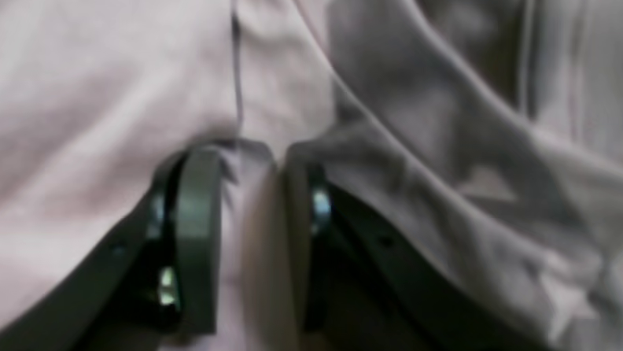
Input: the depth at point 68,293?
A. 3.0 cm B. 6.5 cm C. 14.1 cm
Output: B
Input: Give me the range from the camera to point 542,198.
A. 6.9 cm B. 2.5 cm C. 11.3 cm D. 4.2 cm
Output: C
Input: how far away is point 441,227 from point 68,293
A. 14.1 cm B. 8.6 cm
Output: B
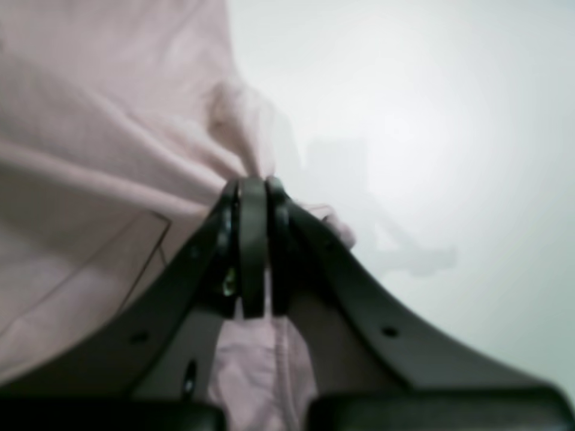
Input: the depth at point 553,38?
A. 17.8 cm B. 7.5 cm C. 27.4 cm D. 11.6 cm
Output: C
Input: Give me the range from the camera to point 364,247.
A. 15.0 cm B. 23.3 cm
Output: B
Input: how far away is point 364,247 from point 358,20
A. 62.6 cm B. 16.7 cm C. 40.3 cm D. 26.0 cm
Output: B
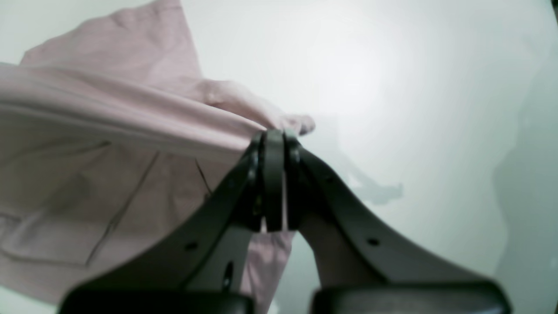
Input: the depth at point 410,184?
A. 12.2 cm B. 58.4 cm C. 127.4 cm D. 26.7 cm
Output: D
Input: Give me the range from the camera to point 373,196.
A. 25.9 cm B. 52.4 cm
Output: A
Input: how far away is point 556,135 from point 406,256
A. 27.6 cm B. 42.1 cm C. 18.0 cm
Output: B
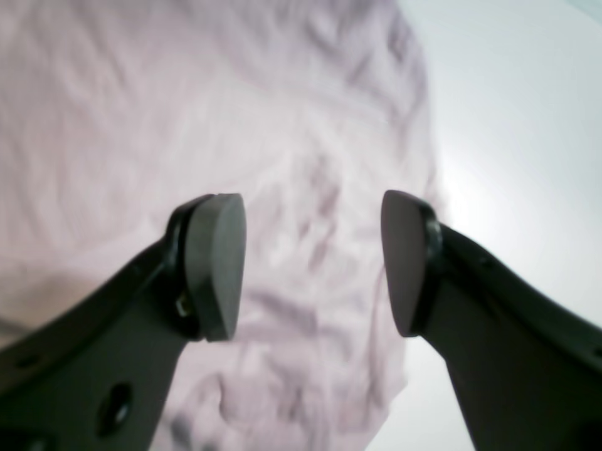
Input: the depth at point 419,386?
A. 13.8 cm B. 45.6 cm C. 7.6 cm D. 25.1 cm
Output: D
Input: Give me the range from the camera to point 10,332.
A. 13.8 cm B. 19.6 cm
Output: B
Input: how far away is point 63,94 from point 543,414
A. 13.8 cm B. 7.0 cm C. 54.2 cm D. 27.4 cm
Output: D
